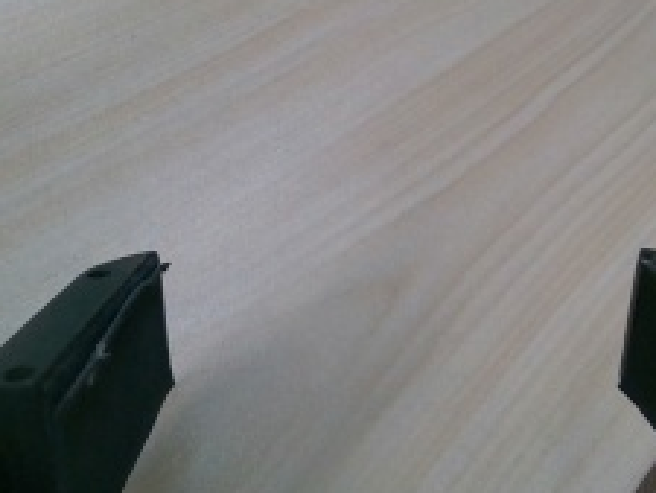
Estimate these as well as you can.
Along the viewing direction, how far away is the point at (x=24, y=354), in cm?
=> 6.9 cm
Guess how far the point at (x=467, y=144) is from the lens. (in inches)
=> 6.8 in
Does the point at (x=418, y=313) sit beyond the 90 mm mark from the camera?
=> yes
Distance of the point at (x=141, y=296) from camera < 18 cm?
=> yes
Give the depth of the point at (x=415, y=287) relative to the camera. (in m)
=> 0.151 m
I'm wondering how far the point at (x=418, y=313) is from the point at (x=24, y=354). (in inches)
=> 3.8 in
